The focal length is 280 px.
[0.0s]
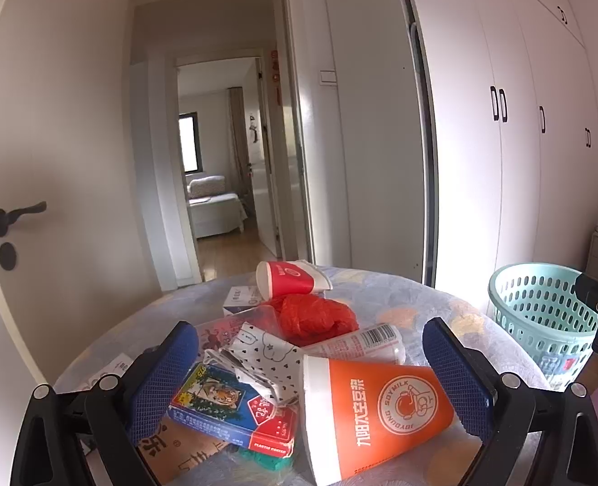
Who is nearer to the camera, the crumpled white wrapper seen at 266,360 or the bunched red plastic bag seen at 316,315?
crumpled white wrapper
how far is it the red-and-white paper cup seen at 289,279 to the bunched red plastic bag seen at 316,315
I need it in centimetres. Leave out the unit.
6.3
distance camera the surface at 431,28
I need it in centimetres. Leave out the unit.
55.3
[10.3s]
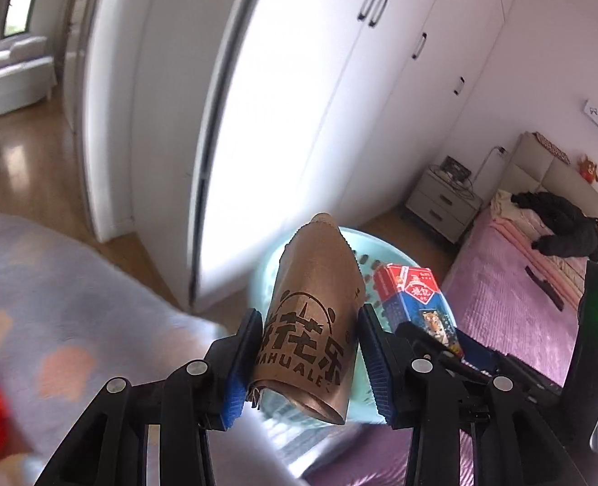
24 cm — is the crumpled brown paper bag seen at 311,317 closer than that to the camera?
yes
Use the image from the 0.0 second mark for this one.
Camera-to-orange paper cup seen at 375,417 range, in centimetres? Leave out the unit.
15.0
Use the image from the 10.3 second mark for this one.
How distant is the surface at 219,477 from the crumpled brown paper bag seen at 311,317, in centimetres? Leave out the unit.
13.3
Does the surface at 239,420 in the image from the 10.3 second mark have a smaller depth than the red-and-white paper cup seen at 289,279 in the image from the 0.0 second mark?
yes
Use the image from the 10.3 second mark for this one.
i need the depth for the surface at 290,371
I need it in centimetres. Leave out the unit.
8.4
